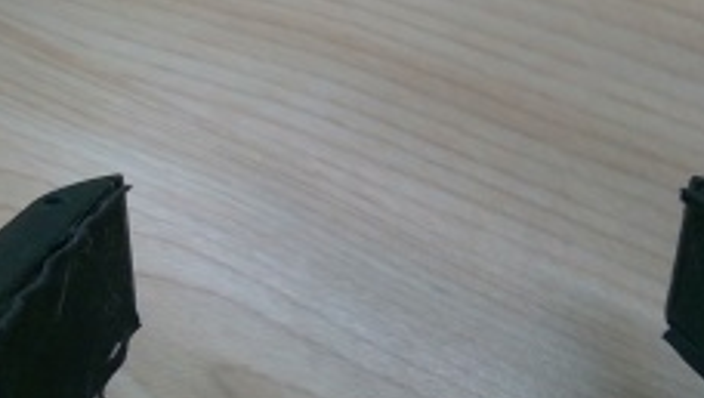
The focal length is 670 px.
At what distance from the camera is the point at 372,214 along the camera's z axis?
0.137m

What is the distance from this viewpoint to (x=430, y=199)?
0.137 m

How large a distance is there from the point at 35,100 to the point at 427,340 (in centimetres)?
10.9

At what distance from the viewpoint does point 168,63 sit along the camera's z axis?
160mm

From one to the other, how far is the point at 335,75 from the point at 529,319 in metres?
0.069

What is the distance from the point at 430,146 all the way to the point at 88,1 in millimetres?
100

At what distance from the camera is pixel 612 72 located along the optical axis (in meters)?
0.147

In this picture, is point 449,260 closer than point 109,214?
No

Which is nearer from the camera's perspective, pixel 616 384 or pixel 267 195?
pixel 616 384

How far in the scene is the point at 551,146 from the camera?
141mm

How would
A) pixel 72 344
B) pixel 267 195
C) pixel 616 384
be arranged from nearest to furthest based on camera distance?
pixel 72 344
pixel 616 384
pixel 267 195

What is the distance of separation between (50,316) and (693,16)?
0.147 meters

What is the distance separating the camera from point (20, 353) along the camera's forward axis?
66 mm

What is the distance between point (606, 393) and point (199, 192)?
0.088 m

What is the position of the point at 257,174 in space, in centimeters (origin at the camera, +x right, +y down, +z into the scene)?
(-2.0, -0.5, 14.4)

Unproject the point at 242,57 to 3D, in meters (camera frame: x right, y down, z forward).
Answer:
(-0.026, -0.034, 0.159)

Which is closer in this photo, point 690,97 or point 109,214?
point 109,214

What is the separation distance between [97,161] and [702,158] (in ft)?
0.423

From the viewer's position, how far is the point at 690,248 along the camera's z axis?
9.1cm

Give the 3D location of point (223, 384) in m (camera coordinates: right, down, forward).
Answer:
(-0.024, 0.034, 0.124)

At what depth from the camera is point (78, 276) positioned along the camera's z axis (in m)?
0.079

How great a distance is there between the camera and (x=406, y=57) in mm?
154

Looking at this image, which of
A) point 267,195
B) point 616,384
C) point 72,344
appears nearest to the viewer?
point 72,344
